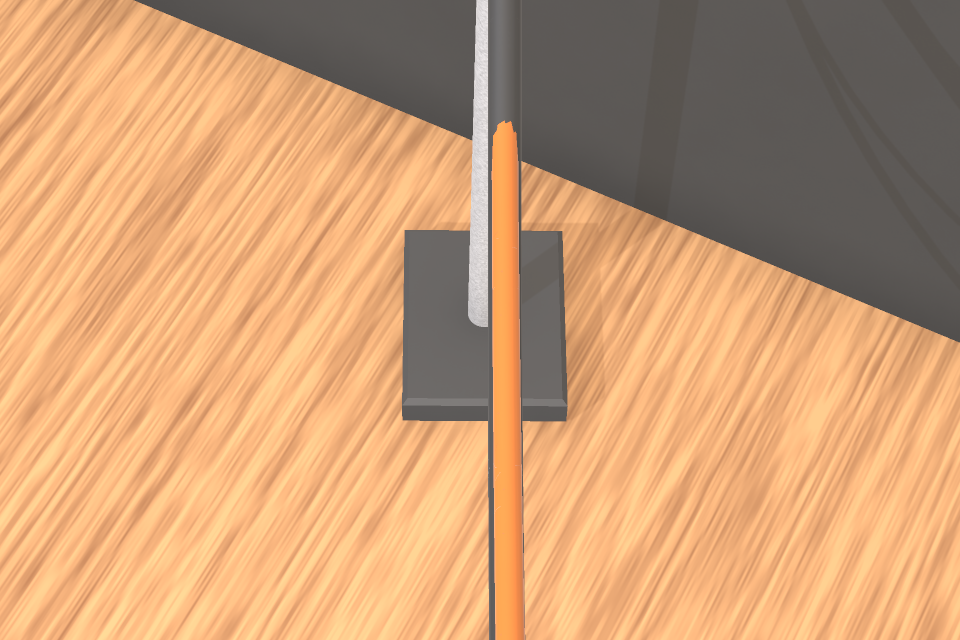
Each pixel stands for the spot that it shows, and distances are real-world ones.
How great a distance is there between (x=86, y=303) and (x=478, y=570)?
18.8 centimetres

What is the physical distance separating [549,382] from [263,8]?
201mm

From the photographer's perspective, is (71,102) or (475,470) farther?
(71,102)

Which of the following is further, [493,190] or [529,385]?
[529,385]

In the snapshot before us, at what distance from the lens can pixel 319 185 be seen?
94.6cm

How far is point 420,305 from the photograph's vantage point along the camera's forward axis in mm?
898

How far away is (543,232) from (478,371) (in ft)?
0.22

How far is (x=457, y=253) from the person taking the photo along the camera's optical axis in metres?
0.91

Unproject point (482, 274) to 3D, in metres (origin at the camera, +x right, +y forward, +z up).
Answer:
(0.001, 0.864, 0.017)

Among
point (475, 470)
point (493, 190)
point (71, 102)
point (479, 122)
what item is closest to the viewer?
point (493, 190)

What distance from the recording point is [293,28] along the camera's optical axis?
957 mm

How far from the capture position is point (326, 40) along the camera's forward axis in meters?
0.95

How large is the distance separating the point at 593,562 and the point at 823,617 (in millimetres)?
84

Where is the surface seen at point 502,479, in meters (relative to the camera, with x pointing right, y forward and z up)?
(0.006, 0.600, -0.040)

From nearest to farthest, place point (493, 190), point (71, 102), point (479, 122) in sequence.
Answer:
point (493, 190)
point (479, 122)
point (71, 102)

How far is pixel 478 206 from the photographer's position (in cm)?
83.0

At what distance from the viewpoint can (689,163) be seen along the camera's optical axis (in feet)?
2.96

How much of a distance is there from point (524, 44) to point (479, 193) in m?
0.09

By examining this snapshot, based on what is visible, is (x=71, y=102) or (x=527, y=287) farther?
(x=71, y=102)

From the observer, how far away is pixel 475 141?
0.80 m

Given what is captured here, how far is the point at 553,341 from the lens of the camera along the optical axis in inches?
35.06

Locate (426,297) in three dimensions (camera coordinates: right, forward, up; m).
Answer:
(-0.020, 0.900, 0.009)

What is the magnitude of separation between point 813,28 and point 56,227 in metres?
0.31
